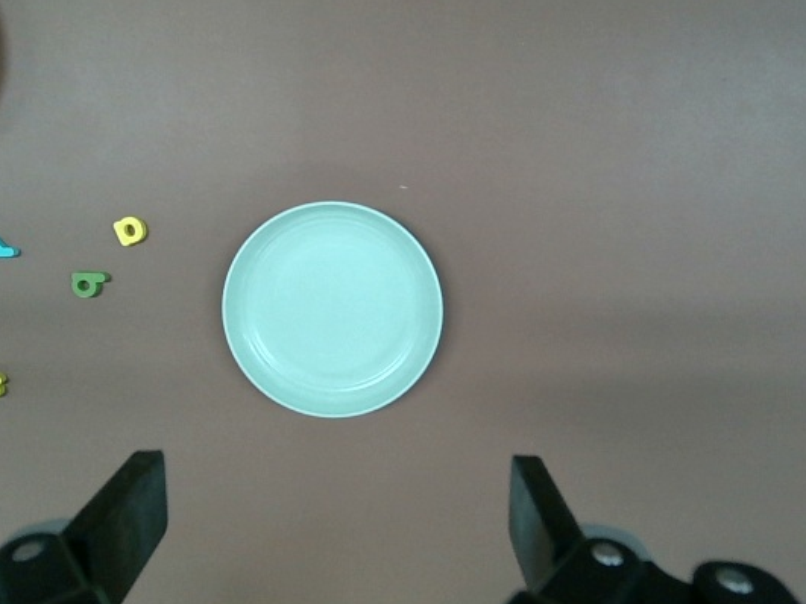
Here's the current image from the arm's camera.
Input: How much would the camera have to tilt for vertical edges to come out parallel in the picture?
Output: 78 degrees.
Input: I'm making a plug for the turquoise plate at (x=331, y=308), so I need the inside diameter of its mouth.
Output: 0.188 m.
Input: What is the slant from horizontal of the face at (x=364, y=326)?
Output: 0 degrees.
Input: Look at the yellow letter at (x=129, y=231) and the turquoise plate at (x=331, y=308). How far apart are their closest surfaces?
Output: 0.091 m.
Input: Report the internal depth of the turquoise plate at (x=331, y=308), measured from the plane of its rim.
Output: 0.018 m.
